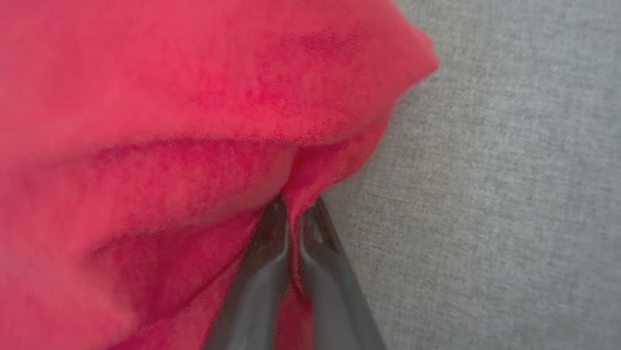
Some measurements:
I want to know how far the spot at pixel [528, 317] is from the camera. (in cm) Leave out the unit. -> 8.5
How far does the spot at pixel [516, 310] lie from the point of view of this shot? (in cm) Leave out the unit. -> 8.6
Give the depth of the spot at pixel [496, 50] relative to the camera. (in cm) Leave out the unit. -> 9.9
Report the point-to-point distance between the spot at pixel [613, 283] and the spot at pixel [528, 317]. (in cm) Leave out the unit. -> 2.3
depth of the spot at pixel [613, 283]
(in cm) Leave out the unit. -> 8.3
